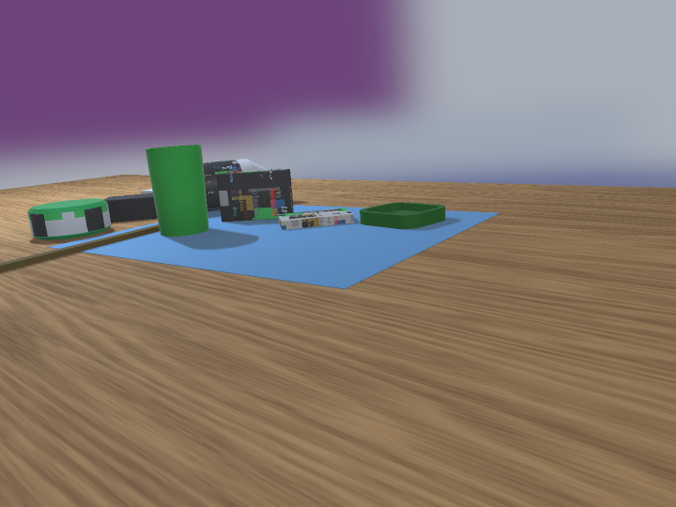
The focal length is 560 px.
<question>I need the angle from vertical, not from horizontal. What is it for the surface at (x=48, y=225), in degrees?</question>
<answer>approx. 0 deg</answer>
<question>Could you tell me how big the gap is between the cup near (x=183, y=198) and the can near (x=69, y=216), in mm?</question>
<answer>approx. 82 mm</answer>
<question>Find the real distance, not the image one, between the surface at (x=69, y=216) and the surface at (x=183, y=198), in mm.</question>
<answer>approx. 141 mm</answer>
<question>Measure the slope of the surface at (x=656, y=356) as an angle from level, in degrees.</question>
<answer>approx. 0 deg</answer>
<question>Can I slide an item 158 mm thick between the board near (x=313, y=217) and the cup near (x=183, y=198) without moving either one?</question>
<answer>no</answer>
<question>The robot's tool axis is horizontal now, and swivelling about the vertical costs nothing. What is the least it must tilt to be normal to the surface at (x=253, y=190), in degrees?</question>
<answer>approx. 0 deg</answer>
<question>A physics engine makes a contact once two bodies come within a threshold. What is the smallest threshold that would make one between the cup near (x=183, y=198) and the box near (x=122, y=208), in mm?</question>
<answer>approx. 105 mm</answer>
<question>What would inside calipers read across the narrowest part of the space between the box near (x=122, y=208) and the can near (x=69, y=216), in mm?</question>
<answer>approx. 19 mm</answer>
